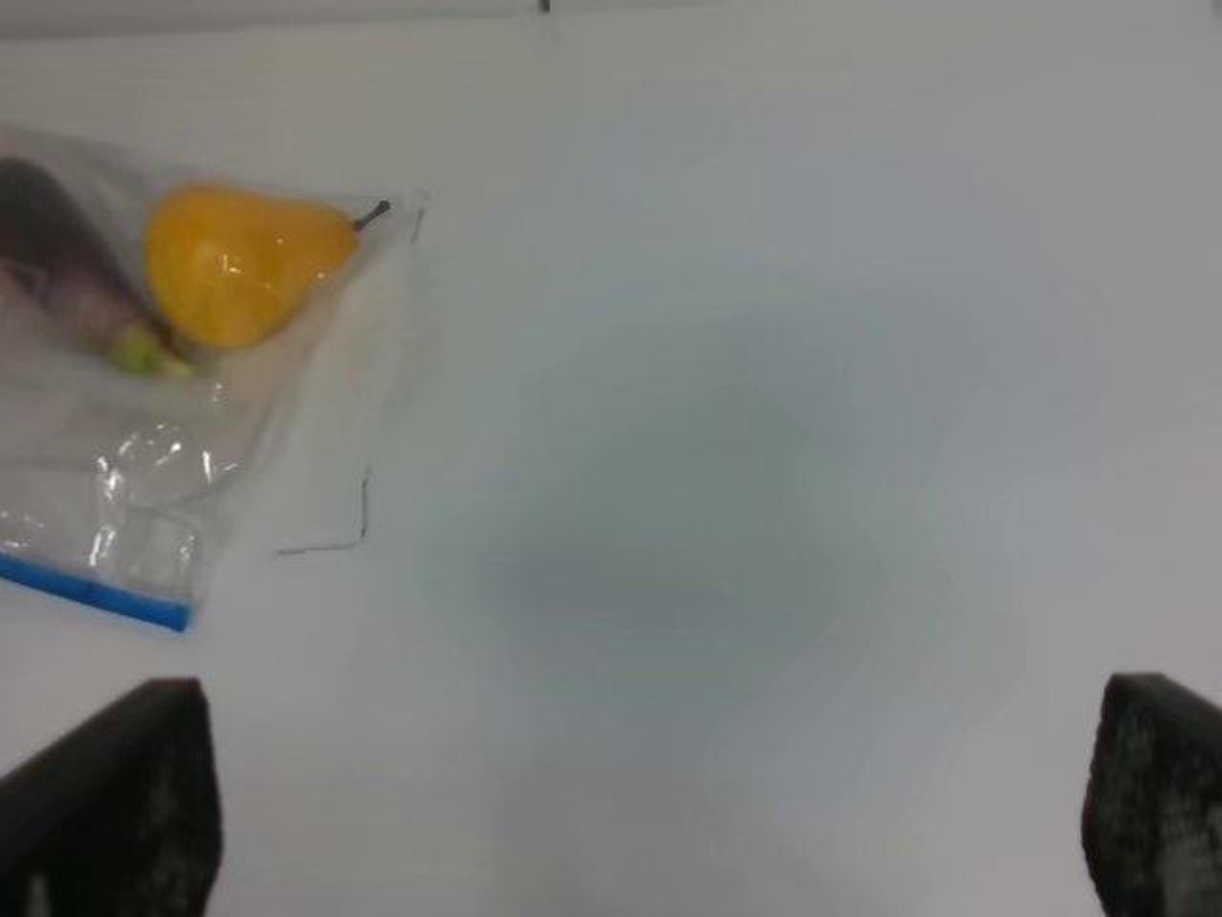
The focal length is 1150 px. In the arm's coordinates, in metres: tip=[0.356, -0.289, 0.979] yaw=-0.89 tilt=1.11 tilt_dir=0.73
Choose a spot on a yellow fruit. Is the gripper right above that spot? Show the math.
Yellow fruit: at (237, 258)
Where the gripper would land: below the picture
Offset right in the picture ≈ -0.183 m
Offset up in the picture ≈ 0.341 m
Picture right, in the arm's axes = (cos(yaw), sin(yaw)) = (cos(-0.89), sin(-0.89)) = (0.629, -0.777)
Picture up, in the arm's axes = (-sin(yaw), cos(yaw)) = (0.777, 0.629)
Move = offset right · picture right + offset up · picture up = -0.183 · (0.629, -0.777) + 0.341 · (0.777, 0.629) = (0.150, 0.357) m
Target = tip + move = (0.356, -0.289) + (0.150, 0.357) = (0.506, 0.068) m
Distance to move = √(0.150² + 0.357²) = 0.387 m
Lined up (within 0.02 m)? 0.387 ≥ 0.02, so no
